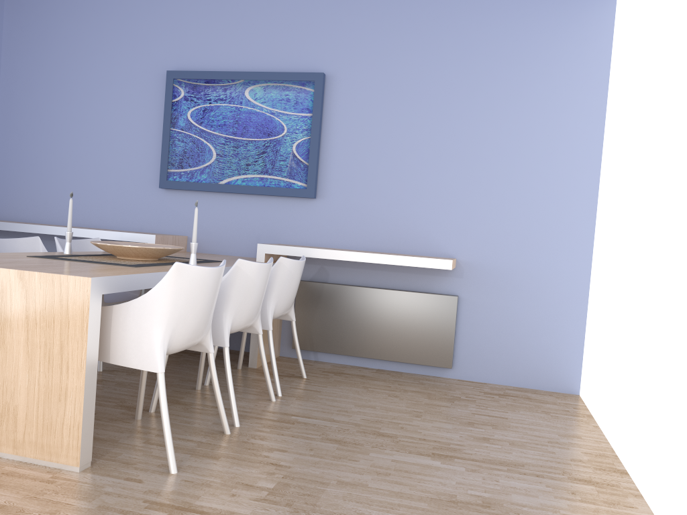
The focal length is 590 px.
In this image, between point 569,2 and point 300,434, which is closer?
point 300,434

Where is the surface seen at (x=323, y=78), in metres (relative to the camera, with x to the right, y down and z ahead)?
(-0.14, -1.29, 4.28)

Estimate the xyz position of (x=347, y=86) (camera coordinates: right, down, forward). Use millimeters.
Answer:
(27, -1236, 4306)

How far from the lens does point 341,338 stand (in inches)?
168

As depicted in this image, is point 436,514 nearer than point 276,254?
Yes

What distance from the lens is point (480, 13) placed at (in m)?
4.08

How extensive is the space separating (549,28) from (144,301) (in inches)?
127

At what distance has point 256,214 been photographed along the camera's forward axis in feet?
14.7

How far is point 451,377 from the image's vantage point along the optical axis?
13.7 ft

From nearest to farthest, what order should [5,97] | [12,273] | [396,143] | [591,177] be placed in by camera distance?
[12,273] < [591,177] < [396,143] < [5,97]

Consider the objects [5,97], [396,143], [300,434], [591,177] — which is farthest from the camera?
[5,97]

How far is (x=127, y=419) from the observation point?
9.17 ft

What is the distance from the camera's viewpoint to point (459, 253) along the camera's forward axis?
4.14 metres

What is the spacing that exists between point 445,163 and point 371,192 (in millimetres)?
557

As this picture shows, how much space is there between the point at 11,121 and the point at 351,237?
3.07m

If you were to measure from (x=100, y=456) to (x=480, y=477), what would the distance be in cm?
152

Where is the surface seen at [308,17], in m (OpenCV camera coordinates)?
(-0.25, -1.76, 4.36)

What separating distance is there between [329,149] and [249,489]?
2.75m

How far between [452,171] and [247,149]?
4.97 feet

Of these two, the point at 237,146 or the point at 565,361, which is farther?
the point at 237,146

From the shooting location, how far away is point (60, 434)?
219cm

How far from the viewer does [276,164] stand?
4372 millimetres

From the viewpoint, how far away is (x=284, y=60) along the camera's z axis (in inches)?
174
